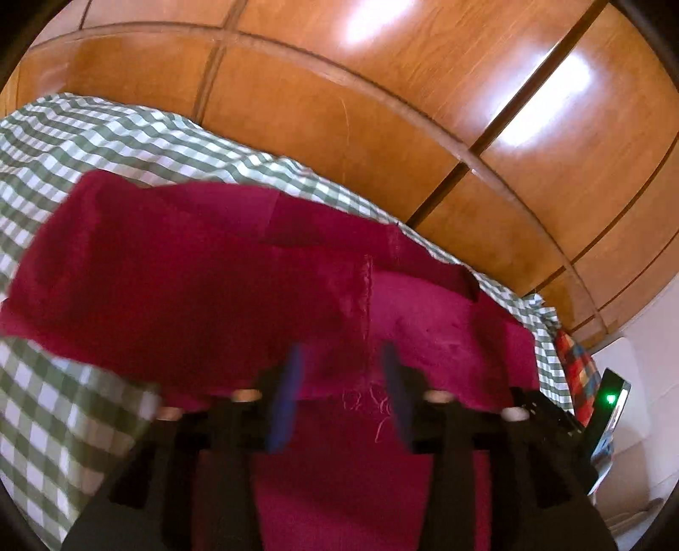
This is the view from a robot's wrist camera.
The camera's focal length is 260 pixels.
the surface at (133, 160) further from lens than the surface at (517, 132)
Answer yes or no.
No

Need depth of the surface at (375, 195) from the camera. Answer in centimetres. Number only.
41.3

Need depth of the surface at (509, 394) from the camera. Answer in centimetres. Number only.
24.5

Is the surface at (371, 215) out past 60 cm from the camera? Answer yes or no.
No

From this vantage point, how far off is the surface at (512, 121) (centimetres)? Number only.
27.5

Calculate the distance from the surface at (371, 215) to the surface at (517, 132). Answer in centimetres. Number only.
28.8

